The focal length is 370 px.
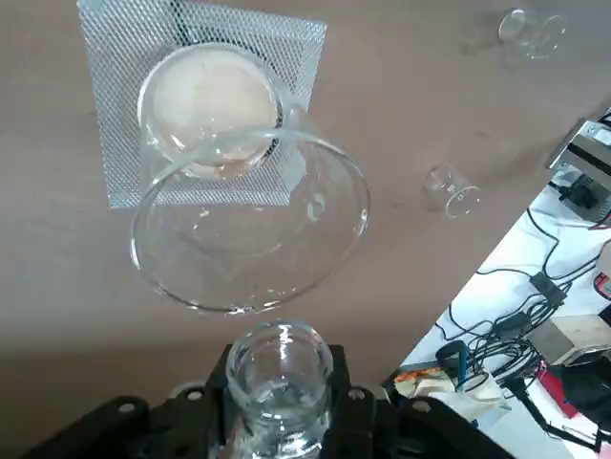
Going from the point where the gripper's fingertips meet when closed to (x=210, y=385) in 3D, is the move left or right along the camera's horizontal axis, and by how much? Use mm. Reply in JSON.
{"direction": "left", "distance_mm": 21}

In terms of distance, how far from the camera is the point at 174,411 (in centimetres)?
10.0

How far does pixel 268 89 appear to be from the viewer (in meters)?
0.22

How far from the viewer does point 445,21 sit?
368 mm

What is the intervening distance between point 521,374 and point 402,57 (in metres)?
1.24

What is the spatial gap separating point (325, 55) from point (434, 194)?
0.26m

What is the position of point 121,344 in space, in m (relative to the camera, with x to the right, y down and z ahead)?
(-0.272, 0.167, 0.540)

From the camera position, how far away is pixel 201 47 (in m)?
0.20

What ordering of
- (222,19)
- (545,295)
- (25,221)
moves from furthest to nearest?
(545,295), (25,221), (222,19)

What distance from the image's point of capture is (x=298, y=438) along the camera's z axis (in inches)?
5.00

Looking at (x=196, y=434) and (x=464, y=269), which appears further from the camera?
(x=464, y=269)

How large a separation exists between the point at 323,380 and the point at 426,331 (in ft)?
2.51

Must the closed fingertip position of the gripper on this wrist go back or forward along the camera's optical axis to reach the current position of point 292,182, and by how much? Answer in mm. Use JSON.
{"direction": "forward", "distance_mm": 111}

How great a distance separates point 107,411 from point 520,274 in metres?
0.86

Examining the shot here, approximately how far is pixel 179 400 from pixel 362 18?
35.3 centimetres

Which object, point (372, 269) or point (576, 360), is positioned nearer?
point (372, 269)

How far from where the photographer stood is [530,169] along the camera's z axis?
562mm

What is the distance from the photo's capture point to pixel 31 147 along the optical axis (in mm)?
328

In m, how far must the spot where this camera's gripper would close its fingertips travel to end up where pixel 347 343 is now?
0.62

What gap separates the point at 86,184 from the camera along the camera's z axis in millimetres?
366

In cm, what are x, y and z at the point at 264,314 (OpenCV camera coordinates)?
(-6.8, 13.4, 59.7)

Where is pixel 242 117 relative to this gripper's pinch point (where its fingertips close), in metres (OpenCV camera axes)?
(-0.031, -0.125, 0.071)

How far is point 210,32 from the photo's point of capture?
0.638ft

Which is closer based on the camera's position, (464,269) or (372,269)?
(372,269)

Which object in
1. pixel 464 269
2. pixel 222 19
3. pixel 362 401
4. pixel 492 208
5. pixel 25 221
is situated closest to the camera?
pixel 362 401

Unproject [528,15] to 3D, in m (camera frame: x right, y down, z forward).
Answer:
(0.236, -0.229, 0.391)

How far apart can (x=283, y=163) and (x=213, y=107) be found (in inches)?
2.44
